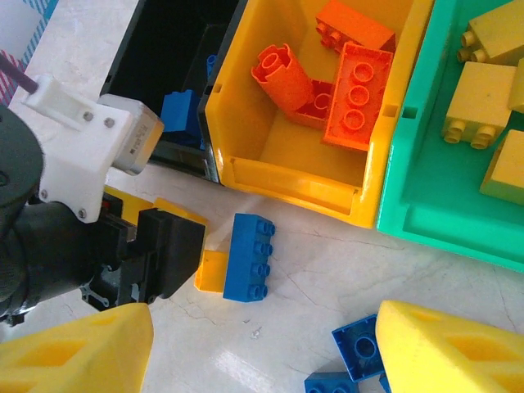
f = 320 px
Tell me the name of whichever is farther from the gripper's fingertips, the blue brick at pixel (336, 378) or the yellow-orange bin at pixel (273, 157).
yellow-orange bin

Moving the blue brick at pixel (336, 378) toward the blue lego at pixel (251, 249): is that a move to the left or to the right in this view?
left

